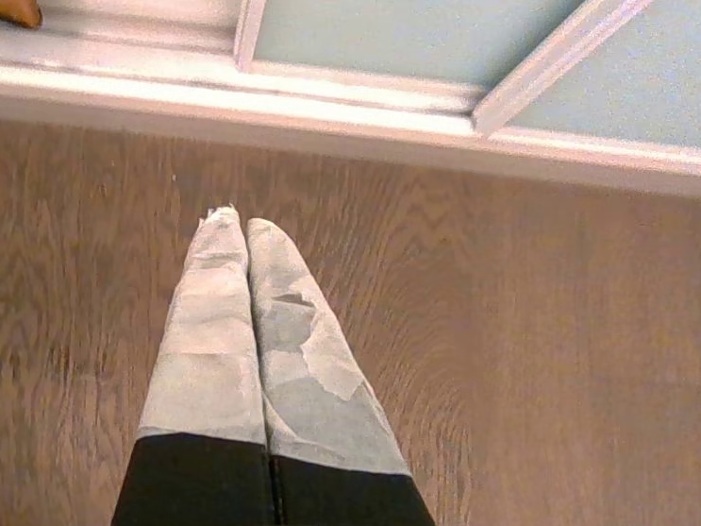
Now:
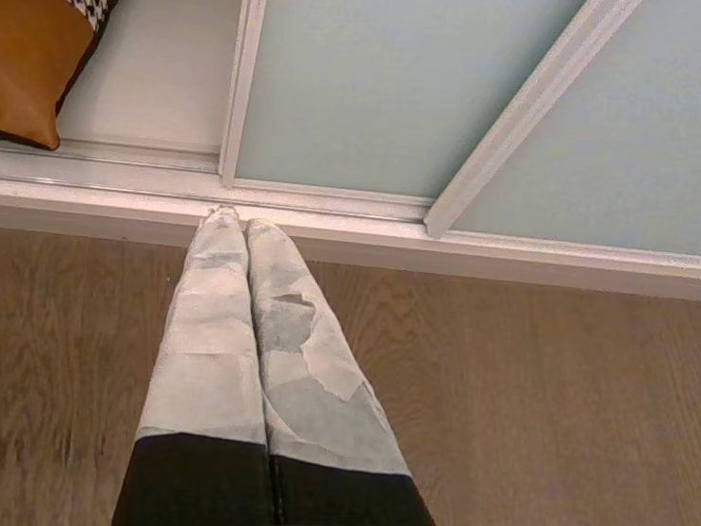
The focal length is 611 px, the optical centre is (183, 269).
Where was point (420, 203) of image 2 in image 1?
[470, 92]
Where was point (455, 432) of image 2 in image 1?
[482, 350]
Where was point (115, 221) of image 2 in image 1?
[113, 110]
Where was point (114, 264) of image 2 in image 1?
[113, 160]
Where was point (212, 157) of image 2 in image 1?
[226, 33]
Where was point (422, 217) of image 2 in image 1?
[471, 110]
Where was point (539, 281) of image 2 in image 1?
[594, 183]
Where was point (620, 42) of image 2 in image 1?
out of view
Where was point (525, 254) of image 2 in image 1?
[586, 155]
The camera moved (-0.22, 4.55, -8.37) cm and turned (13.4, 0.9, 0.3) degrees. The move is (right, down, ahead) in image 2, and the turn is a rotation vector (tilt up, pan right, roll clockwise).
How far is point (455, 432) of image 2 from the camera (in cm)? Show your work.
In image 1: (482, 350)
Lens distortion: small
With the camera's turn undone = (482, 350) rotated by (-13.4, -0.9, -0.3) degrees = (489, 500)
Parallax in y = 500 - 432 = 68 px
Pixels from centre = 500 - 269 = 231 px
Depth = (focal length * move down - pixels from centre * move ahead) / parallax = (611 * 4.55 - 231 * (-8.37)) / 68 = (2780.05 - (-1933.47)) / 68 = 4713.52 / 68 = 69.3 cm
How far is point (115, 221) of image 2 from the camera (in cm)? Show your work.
In image 1: (113, 110)
Lens distortion: small
With the camera's turn undone = (113, 110) rotated by (-13.4, -0.9, -0.3) degrees = (105, 257)
Parallax in y = 257 - 221 = 36 px
Pixels from centre = 257 - 269 = -12 px
Depth = (focal length * move down - pixels from centre * move ahead) / parallax = (611 * 4.55 - (-12) * (-8.37)) / 36 = (2780.05 - 100.44) / 36 = 2679.61 / 36 = 74.4 cm
